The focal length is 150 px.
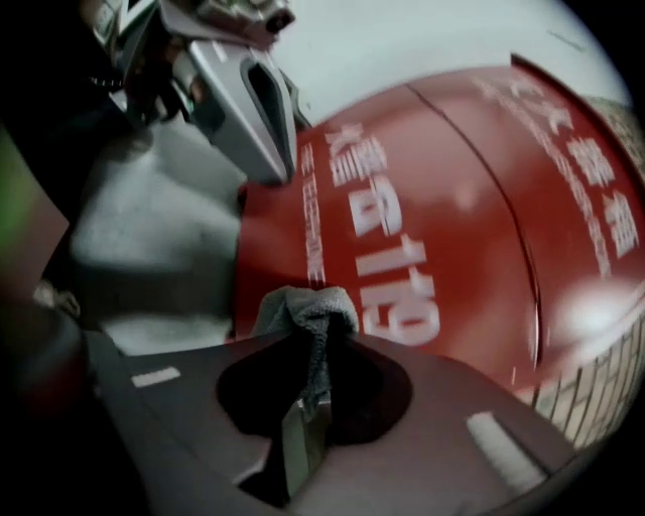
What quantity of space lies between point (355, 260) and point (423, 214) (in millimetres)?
62

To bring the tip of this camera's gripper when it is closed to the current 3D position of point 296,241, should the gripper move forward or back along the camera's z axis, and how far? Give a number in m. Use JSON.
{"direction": "forward", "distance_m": 0.053}

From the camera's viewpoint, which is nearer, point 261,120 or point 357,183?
point 261,120

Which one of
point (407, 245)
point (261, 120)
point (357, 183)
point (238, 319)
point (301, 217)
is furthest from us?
point (238, 319)

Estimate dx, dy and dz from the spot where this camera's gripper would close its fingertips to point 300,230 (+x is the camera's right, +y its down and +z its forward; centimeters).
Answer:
(-1.4, -7.7, 5.4)

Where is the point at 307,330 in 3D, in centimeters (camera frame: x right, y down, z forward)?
(-0.8, 5.0, 9.2)

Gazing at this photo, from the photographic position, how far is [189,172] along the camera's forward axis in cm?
20.9

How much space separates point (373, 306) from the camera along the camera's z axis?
10.2cm

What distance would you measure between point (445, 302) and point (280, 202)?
0.661ft

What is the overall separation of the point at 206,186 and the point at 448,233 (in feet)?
1.16

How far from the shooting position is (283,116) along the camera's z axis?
91mm

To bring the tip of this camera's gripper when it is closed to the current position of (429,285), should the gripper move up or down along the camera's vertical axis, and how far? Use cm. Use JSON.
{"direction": "up", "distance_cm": 3.2}

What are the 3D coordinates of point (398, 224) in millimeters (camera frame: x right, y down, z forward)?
(58, -21, 106)

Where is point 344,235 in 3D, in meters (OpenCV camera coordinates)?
(0.021, -0.015, 0.130)

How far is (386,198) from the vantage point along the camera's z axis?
11.5cm

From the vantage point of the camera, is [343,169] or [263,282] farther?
[263,282]

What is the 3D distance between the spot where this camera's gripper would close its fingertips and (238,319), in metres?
0.14

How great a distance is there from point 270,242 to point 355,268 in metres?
0.12

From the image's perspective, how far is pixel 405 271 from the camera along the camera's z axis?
0.10m

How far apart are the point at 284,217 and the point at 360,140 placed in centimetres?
12.5

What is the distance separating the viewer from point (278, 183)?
0.339 feet

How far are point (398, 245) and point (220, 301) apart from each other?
0.26 m

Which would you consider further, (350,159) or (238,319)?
(238,319)

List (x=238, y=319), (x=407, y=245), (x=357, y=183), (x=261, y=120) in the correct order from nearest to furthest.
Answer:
(x=261, y=120) → (x=407, y=245) → (x=357, y=183) → (x=238, y=319)

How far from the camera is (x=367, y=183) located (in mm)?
128

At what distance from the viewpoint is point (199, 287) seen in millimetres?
195

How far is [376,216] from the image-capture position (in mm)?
117
